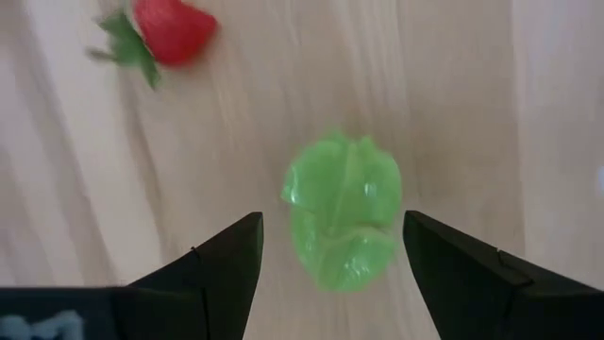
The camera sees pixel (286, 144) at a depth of 0.16 m.
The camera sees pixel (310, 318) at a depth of 0.18 m.
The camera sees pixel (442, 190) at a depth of 0.15 m.
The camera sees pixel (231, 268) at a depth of 0.07 m.
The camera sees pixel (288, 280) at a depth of 0.18 m.
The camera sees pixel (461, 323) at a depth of 0.07 m.
